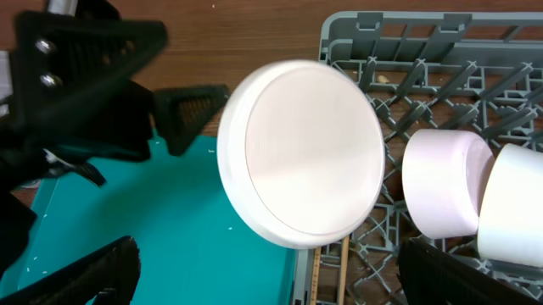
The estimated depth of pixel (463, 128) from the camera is 36 centimetres.
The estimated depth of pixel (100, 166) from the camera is 44 centimetres.
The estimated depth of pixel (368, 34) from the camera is 35 centimetres.
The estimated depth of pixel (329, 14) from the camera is 46 centimetres.
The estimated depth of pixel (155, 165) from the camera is 42 centimetres.
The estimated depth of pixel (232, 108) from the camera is 16 centimetres.
